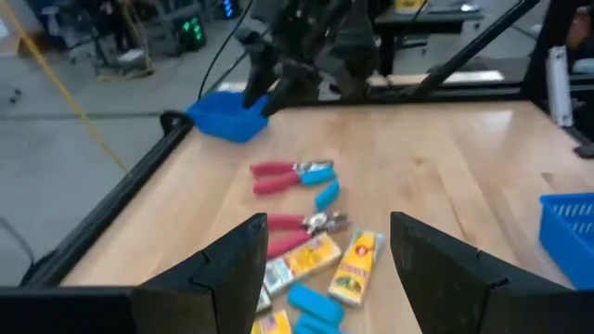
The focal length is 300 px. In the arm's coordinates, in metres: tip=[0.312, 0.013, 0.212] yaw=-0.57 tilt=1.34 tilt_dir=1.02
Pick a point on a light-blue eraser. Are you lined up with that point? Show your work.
Light-blue eraser: at (306, 300)
Where the gripper would land if lowered straight down: below the image
Error right in the image ≈ -0.021 m
Error up in the image ≈ 0.097 m
Image right, in the arm's axes = (cos(yaw), sin(yaw)) = (cos(-0.57), sin(-0.57)) = (0.842, -0.540)
Image up, in the arm's axes = (-sin(yaw), cos(yaw)) = (0.540, 0.842)
Move = error right × image right + error up × image up = -0.021 × (0.842, -0.540) + 0.097 × (0.540, 0.842) = (0.035, 0.093) m
New position = tip + move = (0.312, 0.013) + (0.035, 0.093) = (0.347, 0.106) m
Distance to move = √(0.035² + 0.093²) = 0.099 m
Lined up (within 0.02 m)? 0.099 ≥ 0.02, so no
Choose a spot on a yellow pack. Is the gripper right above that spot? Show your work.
Yellow pack: at (347, 288)
Where the gripper would land if lowered straight down: below the image
Error right in the image ≈ 0.021 m
Error up in the image ≈ 0.106 m
Image right, in the arm's axes = (cos(yaw), sin(yaw)) = (cos(-0.57), sin(-0.57)) = (0.842, -0.540)
Image up, in the arm's axes = (-sin(yaw), cos(yaw)) = (0.540, 0.842)
Move = error right × image right + error up × image up = 0.021 × (0.842, -0.540) + 0.106 × (0.540, 0.842) = (0.075, 0.078) m
New position = tip + move = (0.312, 0.013) + (0.075, 0.078) = (0.387, 0.091) m
Distance to move = √(0.075² + 0.078²) = 0.108 m
Lined up (within 0.02 m)? 0.108 ≥ 0.02, so no
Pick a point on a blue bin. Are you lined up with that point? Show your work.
Blue bin: at (566, 237)
Where the gripper would land if lowered straight down: below the image
Error right in the image ≈ 0.236 m
Error up in the image ≈ 0.125 m
Image right, in the arm's axes = (cos(yaw), sin(yaw)) = (cos(-0.57), sin(-0.57)) = (0.842, -0.540)
Image up, in the arm's axes = (-sin(yaw), cos(yaw)) = (0.540, 0.842)
Move = error right × image right + error up × image up = 0.236 × (0.842, -0.540) + 0.125 × (0.540, 0.842) = (0.266, -0.022) m
New position = tip + move = (0.312, 0.013) + (0.266, -0.022) = (0.578, -0.009) m
Distance to move = √(0.266² + (-0.022)²) = 0.267 m
Lined up (within 0.02 m)? 0.267 ≥ 0.02, so no
